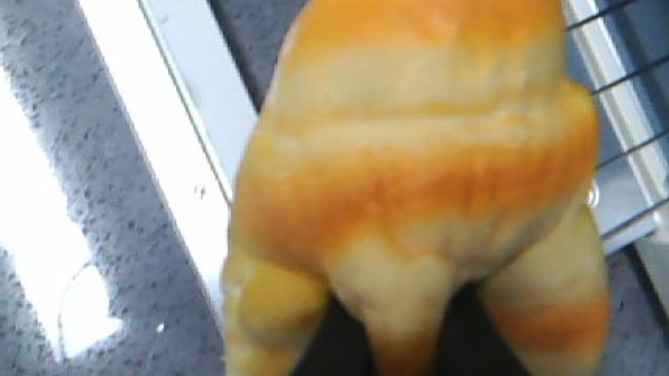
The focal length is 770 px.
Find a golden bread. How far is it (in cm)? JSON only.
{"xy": [421, 122], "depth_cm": 10.7}
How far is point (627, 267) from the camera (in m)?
0.348
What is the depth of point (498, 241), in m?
0.111
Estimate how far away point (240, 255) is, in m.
0.120
